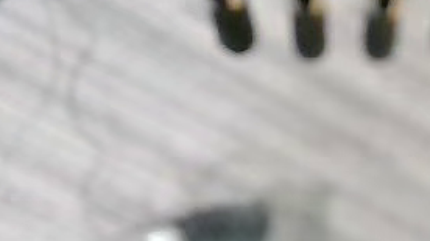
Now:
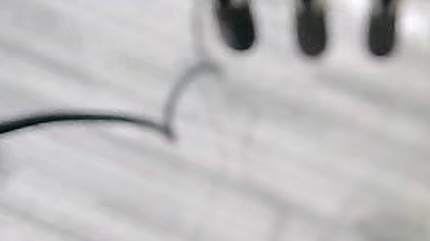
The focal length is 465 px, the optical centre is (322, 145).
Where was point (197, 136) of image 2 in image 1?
[32, 44]
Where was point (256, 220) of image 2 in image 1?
[93, 144]
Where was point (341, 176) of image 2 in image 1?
[196, 112]
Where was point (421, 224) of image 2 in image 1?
[270, 170]
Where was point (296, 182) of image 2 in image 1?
[146, 111]
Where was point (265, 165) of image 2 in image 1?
[113, 88]
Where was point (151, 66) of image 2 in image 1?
out of view
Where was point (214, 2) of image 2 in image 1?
on the gripper
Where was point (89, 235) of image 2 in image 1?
out of view
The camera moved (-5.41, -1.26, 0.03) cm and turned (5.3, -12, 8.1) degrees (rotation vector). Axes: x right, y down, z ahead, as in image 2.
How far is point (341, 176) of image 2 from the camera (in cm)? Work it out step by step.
In image 1: (196, 112)
Lens distortion: small
With the camera's turn undone = (196, 112) rotated by (-5.3, 12, -8.1) degrees = (296, 166)
Parallax in x = 296 − 341 = -45 px
Pixels from centre = 296 − 322 = -26 px
Depth = (focal length × move right − pixels from centre × move ahead) ÷ parallax = (465 × (-5.41) − (-26) × 0.03) ÷ (-45) = (-2515.65 − (-0.78)) ÷ (-45) = -2514.87 ÷ (-45) = 55.9 cm
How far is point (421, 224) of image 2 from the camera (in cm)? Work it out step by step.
In image 1: (270, 170)
Lens distortion: small
With the camera's turn undone = (270, 170) rotated by (-5.3, 12, -8.1) degrees = (375, 214)
Parallax in x = 375 − 421 = -46 px
Pixels from centre = 375 − 322 = 53 px
Depth = (focal length × move right − pixels from centre × move ahead) ÷ parallax = (465 × (-5.41) − 53 × 0.03) ÷ (-46) = (-2515.65 − 1.59) ÷ (-46) = -2517.24 ÷ (-46) = 54.7 cm
